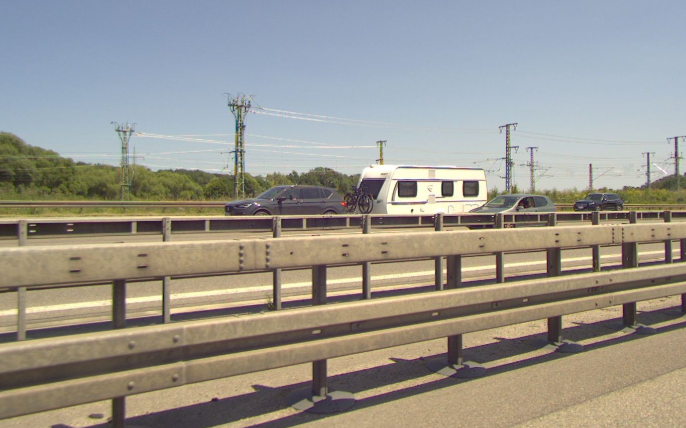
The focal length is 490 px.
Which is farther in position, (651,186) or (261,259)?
(651,186)

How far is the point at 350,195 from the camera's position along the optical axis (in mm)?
19279

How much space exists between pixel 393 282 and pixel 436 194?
1355cm

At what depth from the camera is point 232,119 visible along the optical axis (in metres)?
51.0

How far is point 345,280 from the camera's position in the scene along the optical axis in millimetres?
8201

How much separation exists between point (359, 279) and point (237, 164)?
46.9 metres

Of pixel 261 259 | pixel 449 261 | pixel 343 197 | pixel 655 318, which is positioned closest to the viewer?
pixel 261 259

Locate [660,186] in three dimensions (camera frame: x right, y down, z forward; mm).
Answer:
(39440, -3331, 63353)

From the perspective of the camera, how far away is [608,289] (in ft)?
15.9

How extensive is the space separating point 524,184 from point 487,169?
96.3 feet

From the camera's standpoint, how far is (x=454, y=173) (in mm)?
21990

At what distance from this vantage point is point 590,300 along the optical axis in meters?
4.61

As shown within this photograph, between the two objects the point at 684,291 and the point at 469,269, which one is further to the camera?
the point at 469,269

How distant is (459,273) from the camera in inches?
364

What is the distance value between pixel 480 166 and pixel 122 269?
21.5 metres

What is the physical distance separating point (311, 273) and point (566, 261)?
9060 mm

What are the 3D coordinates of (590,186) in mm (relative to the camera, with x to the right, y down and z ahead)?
(27743, -3034, 56813)

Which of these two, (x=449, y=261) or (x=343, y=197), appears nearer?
(x=449, y=261)

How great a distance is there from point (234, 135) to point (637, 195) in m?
46.3

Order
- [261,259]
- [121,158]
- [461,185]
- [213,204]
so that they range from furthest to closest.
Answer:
1. [121,158]
2. [213,204]
3. [461,185]
4. [261,259]

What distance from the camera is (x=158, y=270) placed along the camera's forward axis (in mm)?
2743

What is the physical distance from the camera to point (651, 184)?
62403 mm

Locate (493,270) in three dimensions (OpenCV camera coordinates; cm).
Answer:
(243, 87, 819)
